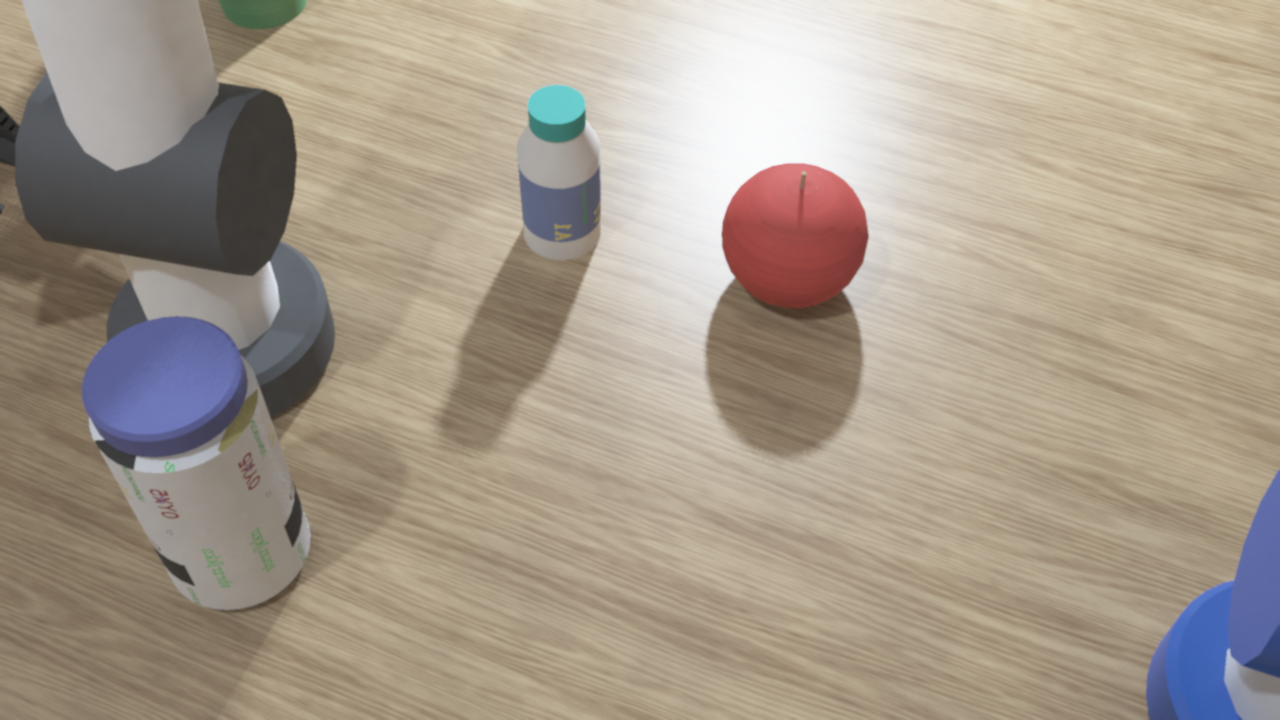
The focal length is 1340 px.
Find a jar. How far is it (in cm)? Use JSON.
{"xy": [198, 460], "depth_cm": 52.4}
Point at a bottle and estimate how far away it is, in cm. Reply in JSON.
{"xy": [559, 175], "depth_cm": 70.2}
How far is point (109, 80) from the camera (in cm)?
53.2
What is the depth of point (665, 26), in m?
0.88
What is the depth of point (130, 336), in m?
0.54
